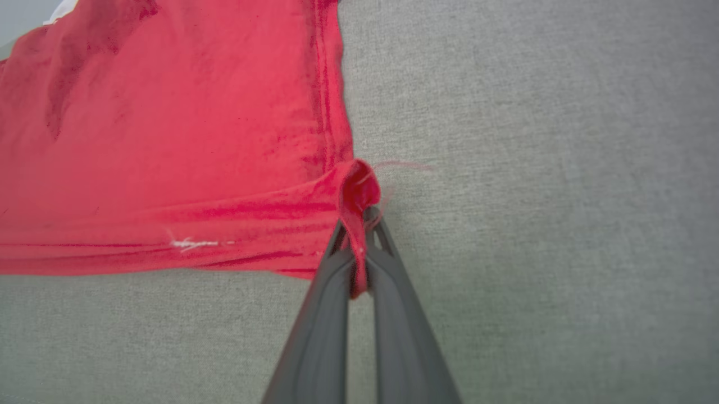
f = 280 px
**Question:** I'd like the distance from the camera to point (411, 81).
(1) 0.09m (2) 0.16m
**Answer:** 2

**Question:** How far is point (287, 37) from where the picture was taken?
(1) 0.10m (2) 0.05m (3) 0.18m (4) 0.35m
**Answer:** 3

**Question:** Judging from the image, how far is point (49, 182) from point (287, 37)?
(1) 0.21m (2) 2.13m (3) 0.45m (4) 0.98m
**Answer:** 1

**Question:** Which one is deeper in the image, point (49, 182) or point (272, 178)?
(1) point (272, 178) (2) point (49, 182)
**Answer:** 2

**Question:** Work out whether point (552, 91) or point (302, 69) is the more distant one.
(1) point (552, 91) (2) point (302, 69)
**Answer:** 2

